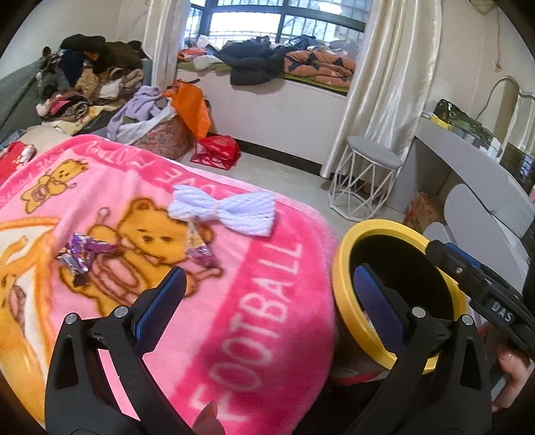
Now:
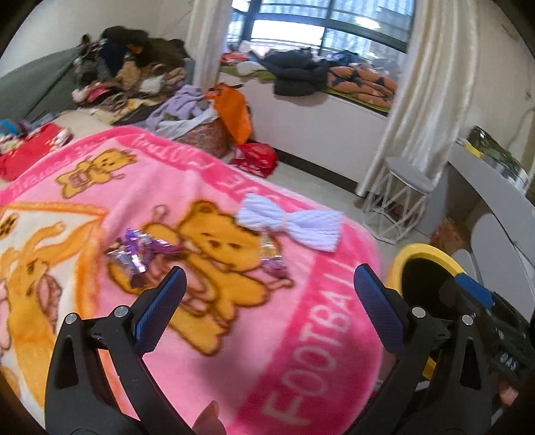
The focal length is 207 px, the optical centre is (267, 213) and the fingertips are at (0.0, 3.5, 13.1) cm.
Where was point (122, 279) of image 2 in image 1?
[69, 280]
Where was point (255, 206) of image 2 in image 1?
[185, 197]
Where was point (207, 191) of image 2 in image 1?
[145, 188]
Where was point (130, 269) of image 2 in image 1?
[74, 270]
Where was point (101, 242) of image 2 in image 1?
[53, 249]
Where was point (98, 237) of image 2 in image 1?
[51, 244]
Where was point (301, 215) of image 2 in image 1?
[231, 201]
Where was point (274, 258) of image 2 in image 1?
[199, 247]
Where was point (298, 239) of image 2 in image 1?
[231, 226]
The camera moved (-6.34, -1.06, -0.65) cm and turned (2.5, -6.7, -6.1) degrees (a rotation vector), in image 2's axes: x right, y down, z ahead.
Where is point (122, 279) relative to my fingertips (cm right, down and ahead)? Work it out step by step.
Same point in image 1: (69, 280)
Lens distortion: too large to triangulate
Depth by eye ≈ 18.1 cm
Right of the camera ≈ -16.3 cm
Down from the camera ≈ 7.5 cm
From the fingertips = (right, down, depth) - fingertips = (-16.3, 7.5, 18.1) - (0.0, 3.5, 13.1) = (-16.3, 4.0, 5.0) cm
Between the fingers? no
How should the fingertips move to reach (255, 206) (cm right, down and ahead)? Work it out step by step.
Same point in image 1: (185, 197)
Lens distortion: too large to triangulate
Depth by eye ≈ 29.2 cm
Right of the camera = (x - centre x) · depth / focal length = (255 - 267) · 29.2 / 207 = -1.7 cm
Down from the camera = (y - centre y) · depth / focal length = (206 - 213) · 29.2 / 207 = -1.0 cm
From the fingertips = (right, down, depth) - fingertips = (-1.7, -1.0, 29.2) - (0.0, 3.5, 13.1) = (-1.7, -4.5, 16.1) cm
Between the fingers? no
